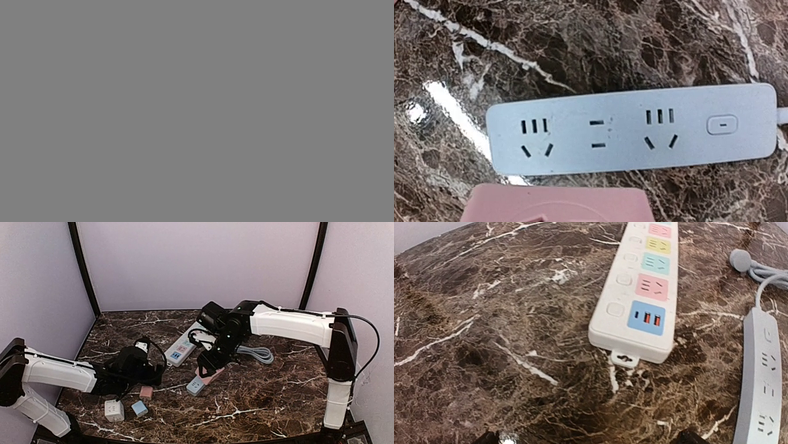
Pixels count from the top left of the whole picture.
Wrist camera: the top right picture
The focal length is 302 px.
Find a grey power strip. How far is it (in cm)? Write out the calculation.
Pixel: (633, 128)
Edges: (662, 89), (668, 167)
Span in the image = sqrt((668 - 662)^2 + (167 - 89)^2) = 78 px
Real span ≈ 4.3 cm
Distance from the camera = focal length * real span / span in the image = 302 * 4.3 / 78 = 16.6 cm
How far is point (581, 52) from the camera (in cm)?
18.7
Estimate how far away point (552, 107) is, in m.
0.167
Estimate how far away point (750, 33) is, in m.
0.163
